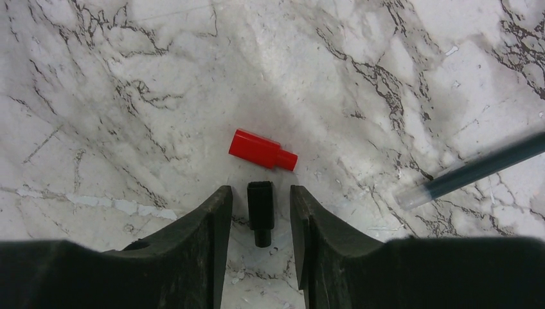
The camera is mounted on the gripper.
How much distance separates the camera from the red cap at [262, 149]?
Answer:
138 millimetres
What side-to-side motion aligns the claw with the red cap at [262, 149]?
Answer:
1 millimetre to the right
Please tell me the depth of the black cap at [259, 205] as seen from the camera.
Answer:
146 millimetres
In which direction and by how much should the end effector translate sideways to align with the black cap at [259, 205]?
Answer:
1 millimetre to the left
